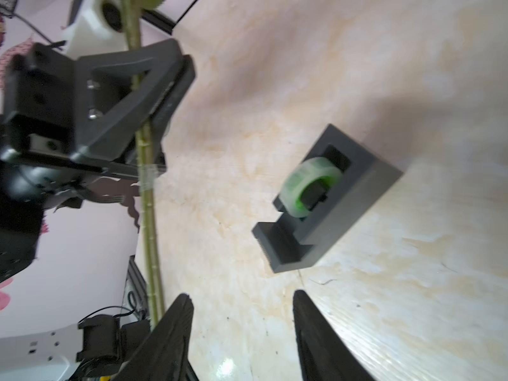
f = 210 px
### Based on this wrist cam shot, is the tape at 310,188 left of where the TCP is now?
no

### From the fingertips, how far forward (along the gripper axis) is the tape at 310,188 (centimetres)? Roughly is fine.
7 centimetres

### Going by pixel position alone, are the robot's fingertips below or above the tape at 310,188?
below

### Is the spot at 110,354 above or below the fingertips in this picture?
below

